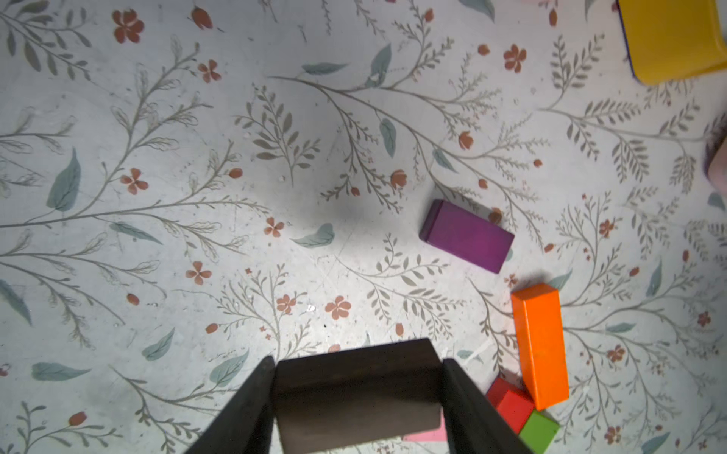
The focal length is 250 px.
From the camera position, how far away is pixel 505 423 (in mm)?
65

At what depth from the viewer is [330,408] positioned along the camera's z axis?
88 millimetres

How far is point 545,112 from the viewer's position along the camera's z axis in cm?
18.1

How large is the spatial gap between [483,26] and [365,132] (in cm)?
10.2

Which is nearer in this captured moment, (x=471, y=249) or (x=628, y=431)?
(x=471, y=249)

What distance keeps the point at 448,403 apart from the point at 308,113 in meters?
0.16

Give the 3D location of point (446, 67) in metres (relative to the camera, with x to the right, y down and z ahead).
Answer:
(0.055, -0.099, 0.167)

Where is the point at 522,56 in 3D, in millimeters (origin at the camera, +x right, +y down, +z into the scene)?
(109, -109, 173)

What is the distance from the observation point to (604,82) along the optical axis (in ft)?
0.60

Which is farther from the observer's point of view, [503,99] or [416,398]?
[503,99]

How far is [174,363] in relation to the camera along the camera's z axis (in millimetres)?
169

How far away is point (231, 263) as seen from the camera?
0.543 feet

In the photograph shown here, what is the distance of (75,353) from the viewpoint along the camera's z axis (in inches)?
6.30

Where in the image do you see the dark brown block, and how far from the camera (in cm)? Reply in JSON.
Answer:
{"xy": [358, 392], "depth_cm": 8.8}

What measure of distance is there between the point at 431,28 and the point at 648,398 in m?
0.35

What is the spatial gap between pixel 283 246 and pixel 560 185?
206mm

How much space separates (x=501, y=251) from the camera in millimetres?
175

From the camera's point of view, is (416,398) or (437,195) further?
(437,195)
